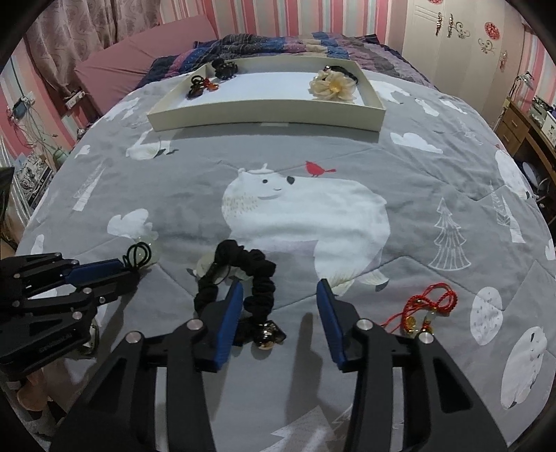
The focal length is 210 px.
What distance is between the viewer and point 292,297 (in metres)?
0.142

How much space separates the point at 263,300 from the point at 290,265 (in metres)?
0.036

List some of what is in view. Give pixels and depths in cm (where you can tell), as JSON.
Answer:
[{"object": "flower hair tie", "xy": [332, 86]}, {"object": "tray", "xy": [268, 113], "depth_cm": 23.7}, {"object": "bedspread", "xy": [434, 181], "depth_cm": 18.8}, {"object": "cord bracelet", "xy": [429, 306]}, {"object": "scrunchie", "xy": [257, 275], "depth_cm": 13.8}]

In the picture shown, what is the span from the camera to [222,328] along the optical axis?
7.5 centimetres

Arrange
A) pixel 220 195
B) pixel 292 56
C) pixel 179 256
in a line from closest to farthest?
pixel 179 256
pixel 220 195
pixel 292 56

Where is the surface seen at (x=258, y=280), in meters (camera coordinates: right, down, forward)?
(-0.013, 0.034, 0.136)

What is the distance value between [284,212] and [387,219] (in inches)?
3.54

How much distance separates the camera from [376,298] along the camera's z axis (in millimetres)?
136

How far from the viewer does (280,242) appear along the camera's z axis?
16.3 cm

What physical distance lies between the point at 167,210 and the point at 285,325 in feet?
0.490

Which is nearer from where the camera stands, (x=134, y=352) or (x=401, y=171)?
(x=134, y=352)

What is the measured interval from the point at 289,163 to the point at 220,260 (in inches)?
4.64

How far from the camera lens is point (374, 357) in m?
0.056

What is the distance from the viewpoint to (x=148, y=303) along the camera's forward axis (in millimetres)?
142

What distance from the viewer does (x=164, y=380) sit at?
110 mm

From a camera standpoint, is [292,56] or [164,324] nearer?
[164,324]

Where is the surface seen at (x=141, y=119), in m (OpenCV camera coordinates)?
(-0.261, -0.209, 0.309)

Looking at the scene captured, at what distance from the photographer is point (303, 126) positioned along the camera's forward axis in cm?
24.1
